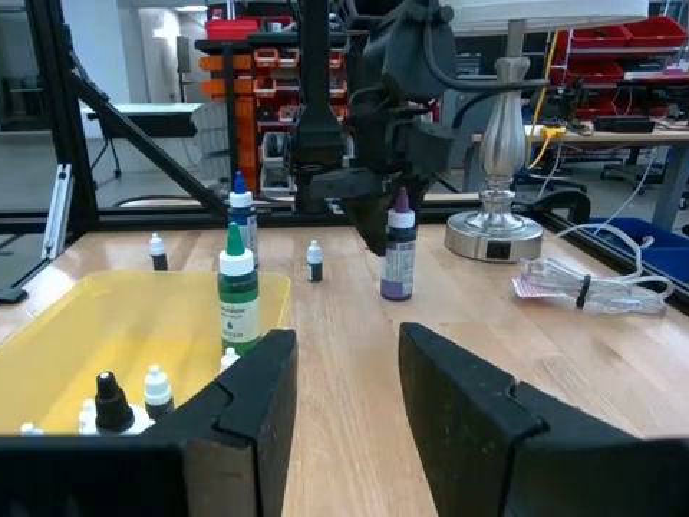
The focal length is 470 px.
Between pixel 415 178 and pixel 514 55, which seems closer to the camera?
pixel 415 178

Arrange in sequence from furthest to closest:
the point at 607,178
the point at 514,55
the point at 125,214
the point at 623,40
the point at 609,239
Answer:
the point at 607,178
the point at 623,40
the point at 125,214
the point at 609,239
the point at 514,55

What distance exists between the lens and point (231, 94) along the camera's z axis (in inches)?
96.33

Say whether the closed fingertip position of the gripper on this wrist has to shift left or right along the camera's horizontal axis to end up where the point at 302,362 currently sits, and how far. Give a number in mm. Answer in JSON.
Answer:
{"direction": "left", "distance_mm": 38}

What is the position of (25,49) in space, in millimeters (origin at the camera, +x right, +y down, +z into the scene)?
(-3291, -2155, 4469)

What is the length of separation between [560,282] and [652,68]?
12.972ft

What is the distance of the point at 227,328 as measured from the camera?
37.5 centimetres

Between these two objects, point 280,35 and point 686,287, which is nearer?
point 686,287

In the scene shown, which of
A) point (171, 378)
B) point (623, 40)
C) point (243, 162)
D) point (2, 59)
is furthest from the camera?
point (2, 59)

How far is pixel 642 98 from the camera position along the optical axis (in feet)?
10.761

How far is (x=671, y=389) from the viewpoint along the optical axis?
0.381 m

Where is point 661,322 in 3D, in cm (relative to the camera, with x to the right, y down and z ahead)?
(30.8, 6.3, 47.9)

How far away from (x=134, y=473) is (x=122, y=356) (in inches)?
16.02

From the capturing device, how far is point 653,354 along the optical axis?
427mm

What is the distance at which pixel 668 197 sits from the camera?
277.3cm

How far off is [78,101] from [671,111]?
364.4 centimetres

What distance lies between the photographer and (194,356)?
0.395 metres

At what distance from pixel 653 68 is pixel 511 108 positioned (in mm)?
3855

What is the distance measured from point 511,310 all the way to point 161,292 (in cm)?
35.0

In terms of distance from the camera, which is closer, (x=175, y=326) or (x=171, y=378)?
(x=171, y=378)

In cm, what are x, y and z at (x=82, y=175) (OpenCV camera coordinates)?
(-39.5, -12.5, 66.4)

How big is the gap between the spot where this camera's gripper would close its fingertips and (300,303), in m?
0.391

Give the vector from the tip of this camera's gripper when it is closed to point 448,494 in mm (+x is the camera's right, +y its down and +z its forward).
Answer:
(17, 21, -29)

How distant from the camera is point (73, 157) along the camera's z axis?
650 millimetres

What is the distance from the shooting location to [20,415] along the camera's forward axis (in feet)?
0.958

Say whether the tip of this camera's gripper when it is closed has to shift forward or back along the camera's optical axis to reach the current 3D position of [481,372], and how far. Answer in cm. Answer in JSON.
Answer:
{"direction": "back", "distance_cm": 3.0}

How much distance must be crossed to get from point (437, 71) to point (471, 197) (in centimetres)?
47.5
